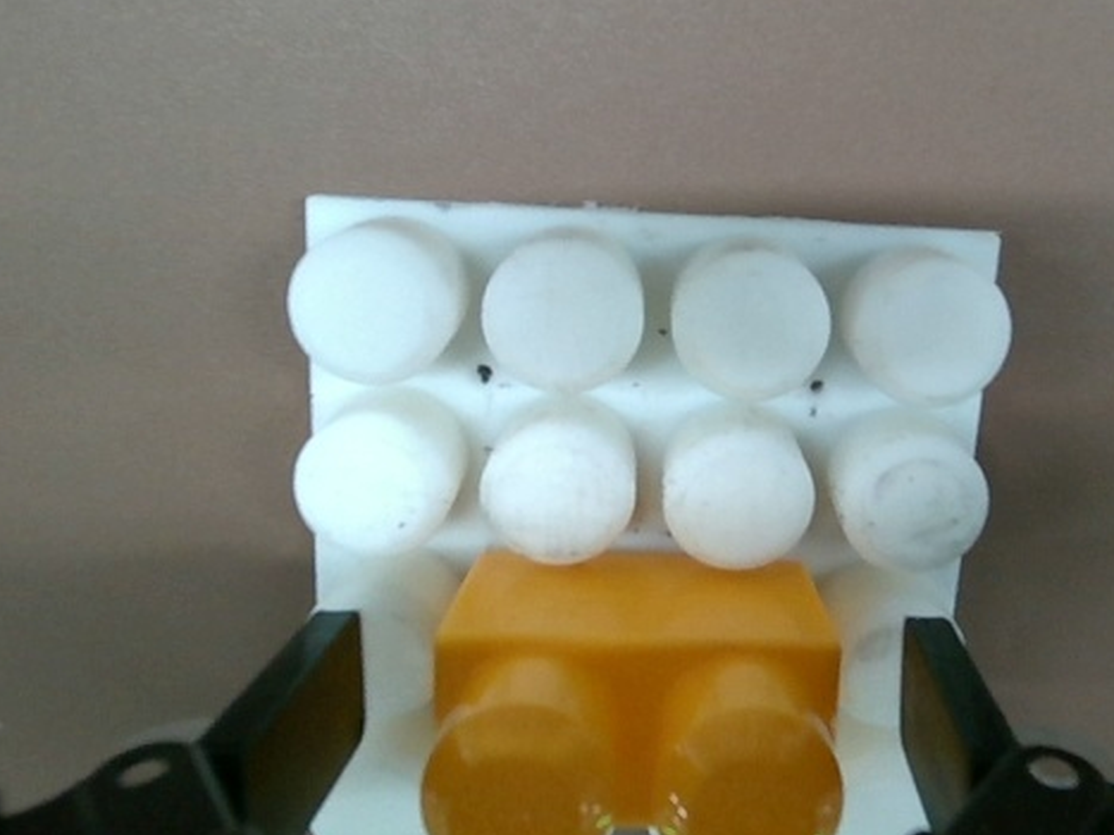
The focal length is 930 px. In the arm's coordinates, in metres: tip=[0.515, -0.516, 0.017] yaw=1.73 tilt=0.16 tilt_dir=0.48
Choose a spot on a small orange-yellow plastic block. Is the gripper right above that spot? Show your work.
Small orange-yellow plastic block: at (616, 688)
Where the gripper would land: (636, 636)
Offset right in the image ≈ -0.003 m
Offset up in the image ≈ 0.007 m, after correcting for the viewing angle (in raw pixels, the point is below the landing spot)
Image right, in the arm's axes = (cos(yaw), sin(yaw)) = (cos(1.73), sin(1.73)) = (-0.159, 0.987)
Image up, in the arm's axes = (-sin(yaw), cos(yaw)) = (-0.987, -0.159)
Move = offset right × image right + offset up × image up = -0.003 × (-0.159, 0.987) + 0.007 × (-0.987, -0.159) = (-0.006, -0.004) m
Target = tip + move = (0.515, -0.516) + (-0.006, -0.004) = (0.509, -0.520) m
Length of the move = √((-0.006)² + (-0.004)²) = 0.007 m
Lined up (within 0.02 m)? 0.007 < 0.02, so yes
